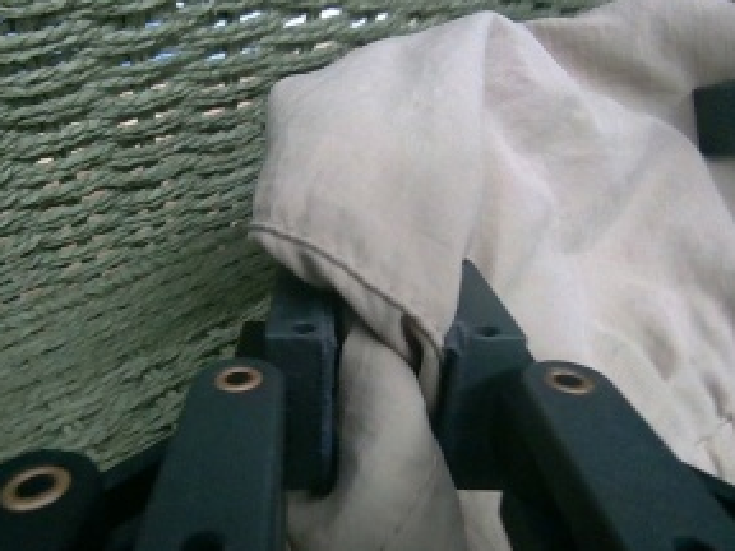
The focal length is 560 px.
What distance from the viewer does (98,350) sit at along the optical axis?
6.85 inches

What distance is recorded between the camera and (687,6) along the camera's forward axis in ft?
0.619

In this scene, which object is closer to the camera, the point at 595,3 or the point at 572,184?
the point at 572,184

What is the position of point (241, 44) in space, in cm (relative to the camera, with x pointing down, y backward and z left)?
(-6.8, -16.0, 3.7)

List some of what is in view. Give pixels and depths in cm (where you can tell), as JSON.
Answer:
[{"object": "cloth", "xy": [544, 200]}, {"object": "basket wall", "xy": [8, 200], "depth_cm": 14.4}]

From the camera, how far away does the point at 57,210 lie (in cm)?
15.6

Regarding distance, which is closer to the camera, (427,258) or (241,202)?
(427,258)

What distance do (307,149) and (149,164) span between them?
9.6 cm

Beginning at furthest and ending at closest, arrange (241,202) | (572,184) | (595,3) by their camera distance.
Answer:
(595,3), (241,202), (572,184)

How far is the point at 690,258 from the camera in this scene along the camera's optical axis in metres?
0.183

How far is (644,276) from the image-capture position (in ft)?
0.573

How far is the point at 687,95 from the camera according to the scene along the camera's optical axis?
195mm

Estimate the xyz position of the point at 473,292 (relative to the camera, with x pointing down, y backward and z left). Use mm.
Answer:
(3, -94, -17)

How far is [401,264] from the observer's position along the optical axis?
0.088 metres

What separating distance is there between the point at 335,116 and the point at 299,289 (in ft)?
0.101

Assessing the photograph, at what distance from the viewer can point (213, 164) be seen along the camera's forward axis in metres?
0.185

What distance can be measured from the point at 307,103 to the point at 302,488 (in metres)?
0.065

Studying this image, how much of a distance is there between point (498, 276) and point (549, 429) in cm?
6.3
